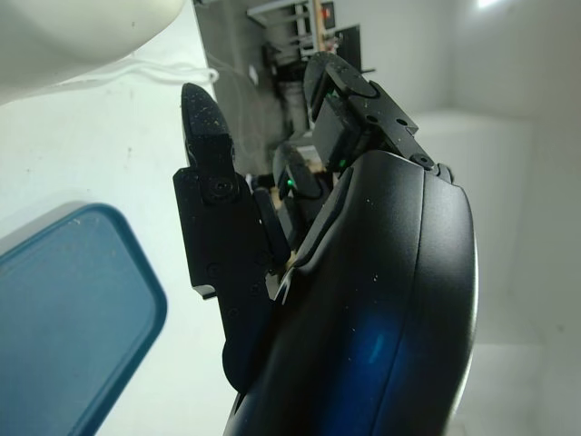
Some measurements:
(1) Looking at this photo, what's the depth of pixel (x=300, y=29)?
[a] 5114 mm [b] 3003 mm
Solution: b
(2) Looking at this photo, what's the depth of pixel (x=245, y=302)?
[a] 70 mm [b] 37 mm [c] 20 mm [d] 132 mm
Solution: a
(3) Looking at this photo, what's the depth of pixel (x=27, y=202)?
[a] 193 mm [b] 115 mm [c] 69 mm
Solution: a
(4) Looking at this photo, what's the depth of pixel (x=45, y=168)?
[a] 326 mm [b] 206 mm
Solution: b
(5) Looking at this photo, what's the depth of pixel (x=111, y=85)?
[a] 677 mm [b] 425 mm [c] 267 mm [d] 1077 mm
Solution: c
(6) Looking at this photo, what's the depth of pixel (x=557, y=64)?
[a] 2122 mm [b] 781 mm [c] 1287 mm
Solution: a
